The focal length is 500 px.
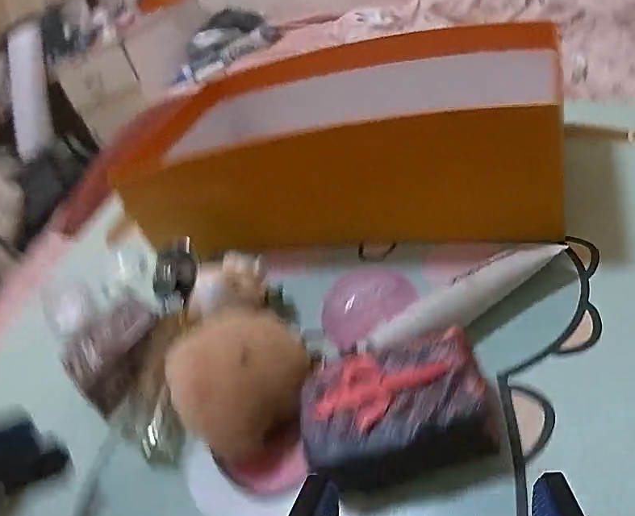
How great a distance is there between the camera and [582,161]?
0.791 feet

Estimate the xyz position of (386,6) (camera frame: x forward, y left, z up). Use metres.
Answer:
(1.456, -0.171, 0.824)

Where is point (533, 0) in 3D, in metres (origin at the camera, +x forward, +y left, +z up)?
(0.893, -0.411, 0.577)

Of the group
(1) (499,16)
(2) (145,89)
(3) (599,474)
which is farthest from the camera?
(2) (145,89)

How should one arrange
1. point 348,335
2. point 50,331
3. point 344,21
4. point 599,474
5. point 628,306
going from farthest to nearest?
point 344,21 → point 50,331 → point 348,335 → point 628,306 → point 599,474

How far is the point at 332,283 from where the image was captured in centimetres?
23.8

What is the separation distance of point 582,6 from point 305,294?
1.040 meters

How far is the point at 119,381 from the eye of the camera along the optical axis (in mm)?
225

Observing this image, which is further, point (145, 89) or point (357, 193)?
point (145, 89)

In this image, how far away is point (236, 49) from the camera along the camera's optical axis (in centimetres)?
159.4

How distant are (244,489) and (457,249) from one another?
0.140 meters

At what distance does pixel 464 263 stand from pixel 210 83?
0.791ft

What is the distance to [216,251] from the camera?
0.288 m

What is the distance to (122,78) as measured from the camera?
1.501 m

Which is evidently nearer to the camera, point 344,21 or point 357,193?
point 357,193

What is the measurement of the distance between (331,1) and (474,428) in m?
1.659

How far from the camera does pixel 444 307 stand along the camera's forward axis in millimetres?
177

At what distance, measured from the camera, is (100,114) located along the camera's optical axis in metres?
1.638

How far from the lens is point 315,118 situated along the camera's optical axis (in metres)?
0.347

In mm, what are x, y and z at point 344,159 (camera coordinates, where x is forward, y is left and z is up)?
(212, -10, 43)

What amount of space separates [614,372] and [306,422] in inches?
4.20
